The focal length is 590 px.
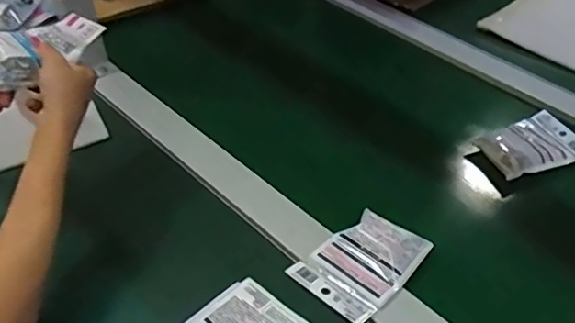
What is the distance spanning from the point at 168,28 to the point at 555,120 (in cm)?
67.9

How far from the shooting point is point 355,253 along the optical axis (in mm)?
616

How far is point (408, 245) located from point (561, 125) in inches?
12.50

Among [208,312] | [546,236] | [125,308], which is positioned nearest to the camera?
[208,312]

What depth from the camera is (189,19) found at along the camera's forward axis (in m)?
1.12

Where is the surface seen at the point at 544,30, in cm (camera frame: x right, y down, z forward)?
(43.1, -22.0, 95.5)

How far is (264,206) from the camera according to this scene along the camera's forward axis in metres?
1.14

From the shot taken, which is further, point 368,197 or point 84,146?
point 368,197

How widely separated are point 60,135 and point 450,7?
78.6 cm

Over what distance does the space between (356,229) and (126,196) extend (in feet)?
0.95

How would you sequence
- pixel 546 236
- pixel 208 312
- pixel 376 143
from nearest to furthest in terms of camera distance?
pixel 208 312
pixel 546 236
pixel 376 143

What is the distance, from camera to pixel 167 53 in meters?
1.11

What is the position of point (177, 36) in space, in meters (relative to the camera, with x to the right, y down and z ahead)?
(-0.196, -0.228, 1.109)

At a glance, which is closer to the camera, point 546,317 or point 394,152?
point 546,317

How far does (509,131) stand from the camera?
0.75 m

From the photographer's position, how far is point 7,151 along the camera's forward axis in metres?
0.71

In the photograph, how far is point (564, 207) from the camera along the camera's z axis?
0.72 metres

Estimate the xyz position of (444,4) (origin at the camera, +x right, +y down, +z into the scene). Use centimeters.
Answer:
(29.4, -29.5, 108.6)

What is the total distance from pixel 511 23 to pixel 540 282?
1.541ft

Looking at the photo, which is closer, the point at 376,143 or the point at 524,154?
the point at 524,154

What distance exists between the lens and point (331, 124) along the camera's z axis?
915 mm

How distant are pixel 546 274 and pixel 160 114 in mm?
633

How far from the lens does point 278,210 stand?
115.3cm
